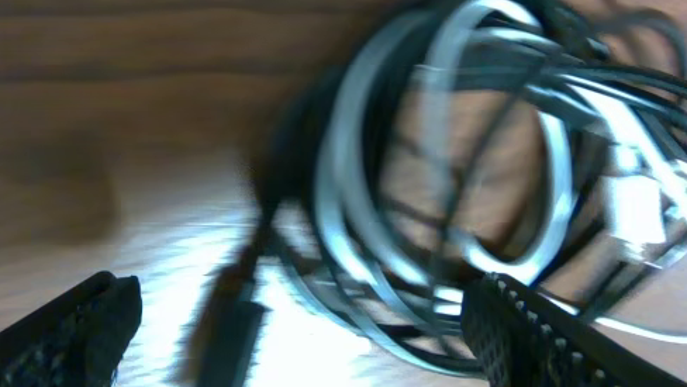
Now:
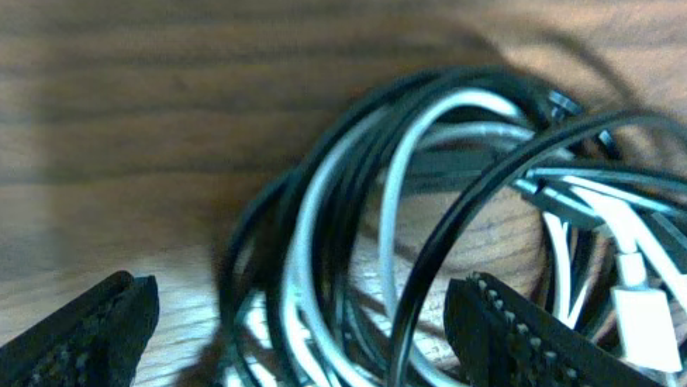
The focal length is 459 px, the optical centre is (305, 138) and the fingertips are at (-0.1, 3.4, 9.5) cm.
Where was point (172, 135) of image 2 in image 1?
[205, 33]
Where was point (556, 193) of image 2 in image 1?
[563, 95]
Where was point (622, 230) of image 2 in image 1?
[618, 125]
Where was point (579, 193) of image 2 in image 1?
[582, 94]
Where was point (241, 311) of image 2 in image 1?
[278, 214]
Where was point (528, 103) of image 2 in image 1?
[540, 10]
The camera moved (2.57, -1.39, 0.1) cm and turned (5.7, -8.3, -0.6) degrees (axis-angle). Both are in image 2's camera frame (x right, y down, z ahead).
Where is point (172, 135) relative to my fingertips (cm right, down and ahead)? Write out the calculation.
Match in image 1: (205, 33)
Lens distortion: small
Without the rotation = (205, 33) rotated by (-5.7, 8.3, 0.6) degrees = (275, 81)
Parallax in x = 275 − 172 = 103 px
Pixels from centre = 275 − 305 = -30 px
Depth = (focal length × move right − pixels from centre × move ahead) / parallax = (459 × 2.57 − (-30) × 0.1) / 103 = (1179.63 − (-3)) / 103 = 1182.63 / 103 = 11.5 cm
Right of the camera = (x − centre x) × depth / focal length = (172 − 305) × 11.5 / 459 = -3.3 cm
Down from the camera = (y − centre y) × depth / focal length = (135 − 138) × 11.5 / 459 = -0.1 cm
Offset = (right, down, depth) − fingertips = (-3.3, -0.1, 11.5) − (-0.1, 3.4, 9.5) = (-3.2, -3.5, 2.0) cm
Between the fingers? no
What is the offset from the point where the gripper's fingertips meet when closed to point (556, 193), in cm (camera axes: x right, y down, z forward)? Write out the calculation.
Match in image 1: (563, 95)
Lens distortion: small
Without the rotation = (563, 95) rotated by (-5.7, 8.3, 0.6) degrees = (658, 142)
Parallax in x = 658 − 556 = 102 px
Pixels from centre = 658 − 305 = 353 px
Depth = (focal length × move right − pixels from centre × move ahead) / parallax = (459 × 2.57 − 353 × 0.1) / 102 = (1179.63 − 35.3) / 102 = 1144.33 / 102 = 11.2 cm
Right of the camera = (x − centre x) × depth / focal length = (556 − 305) × 11.2 / 459 = 6.1 cm
Down from the camera = (y − centre y) × depth / focal length = (193 − 138) × 11.2 / 459 = 1.3 cm
Offset = (right, down, depth) − fingertips = (6.1, 1.3, 11.2) − (-0.1, 3.4, 9.5) = (6.2, -2.1, 1.7) cm
Between the fingers? no
